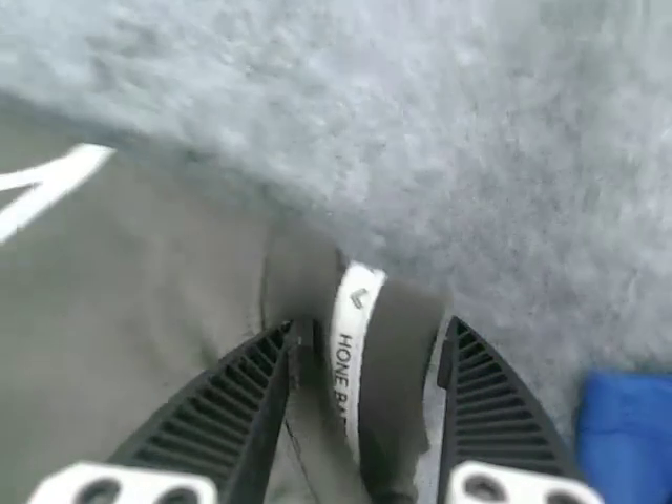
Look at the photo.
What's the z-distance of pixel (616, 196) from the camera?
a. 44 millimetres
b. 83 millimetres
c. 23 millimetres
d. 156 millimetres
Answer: d
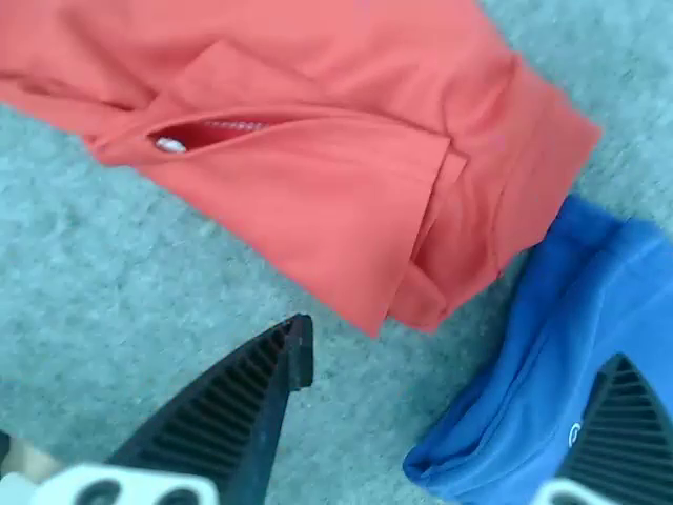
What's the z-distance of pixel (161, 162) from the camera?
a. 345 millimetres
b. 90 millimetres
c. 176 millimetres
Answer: c
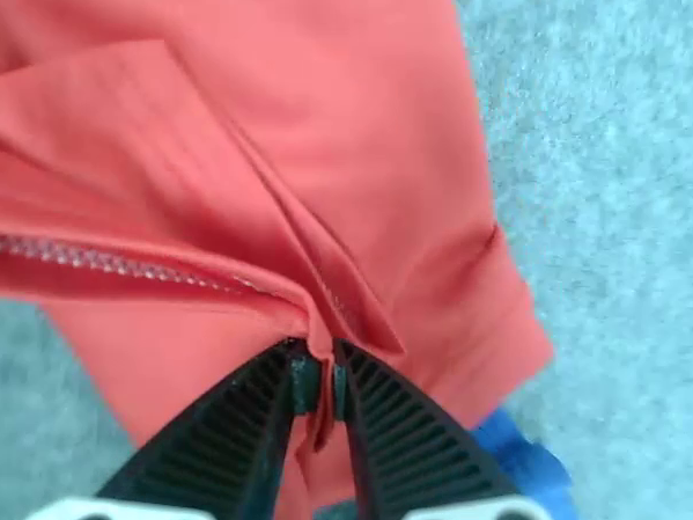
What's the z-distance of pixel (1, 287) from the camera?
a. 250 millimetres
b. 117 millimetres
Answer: b
